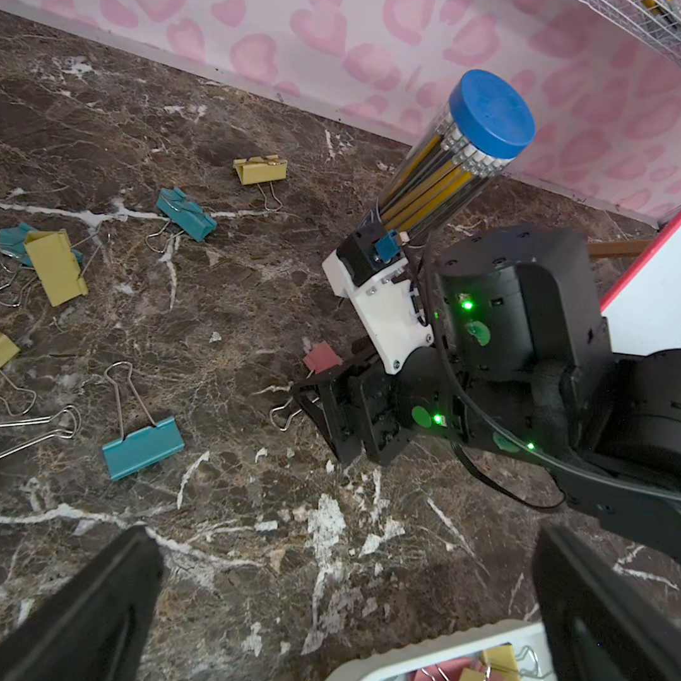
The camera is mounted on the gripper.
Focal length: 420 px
**Question:** Which side would I find the stray yellow binder clip at (261, 168) on relative to my fingers, left or right?
**Answer:** My answer: left.

**Question:** you're the gripper. is the teal clip at (177, 207) less than 0.84 m from your fingertips? (Y/N)
**Answer:** Y

**Question:** How deep is the stray yellow binder clip at (261, 168) relative to the fingertips, in the gripper's pointing direction?
**Answer:** Still 0.393 m.

**Question:** How far do you have to raise or lower the gripper, in its own frame, to point straight at the stray yellow binder clip at (261, 168)?
**Answer:** Should be 0.010 m up.

